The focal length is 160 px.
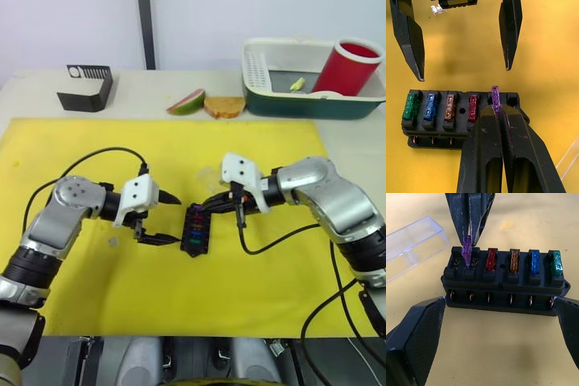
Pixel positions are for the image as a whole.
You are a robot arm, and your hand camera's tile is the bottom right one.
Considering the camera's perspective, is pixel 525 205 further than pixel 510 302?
Yes

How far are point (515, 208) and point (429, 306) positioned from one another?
20.5cm

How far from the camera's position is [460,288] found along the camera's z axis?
12.6 cm

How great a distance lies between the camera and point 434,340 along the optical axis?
7.9cm

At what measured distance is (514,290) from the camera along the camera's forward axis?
0.121 meters

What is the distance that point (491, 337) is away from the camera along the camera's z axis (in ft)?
0.402

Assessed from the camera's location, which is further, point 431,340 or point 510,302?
point 510,302

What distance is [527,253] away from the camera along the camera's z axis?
131mm

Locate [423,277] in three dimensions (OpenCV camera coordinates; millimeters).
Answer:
(-61, -13, 163)

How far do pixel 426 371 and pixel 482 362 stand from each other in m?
0.051

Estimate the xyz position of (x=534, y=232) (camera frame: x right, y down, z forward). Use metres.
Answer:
(0.063, -0.070, 0.190)

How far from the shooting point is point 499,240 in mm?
186

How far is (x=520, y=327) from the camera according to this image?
12.6cm

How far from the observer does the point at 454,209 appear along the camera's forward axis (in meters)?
0.107

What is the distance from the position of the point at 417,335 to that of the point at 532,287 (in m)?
0.084

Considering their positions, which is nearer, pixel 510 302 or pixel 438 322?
pixel 438 322

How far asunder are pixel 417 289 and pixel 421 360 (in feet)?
0.331
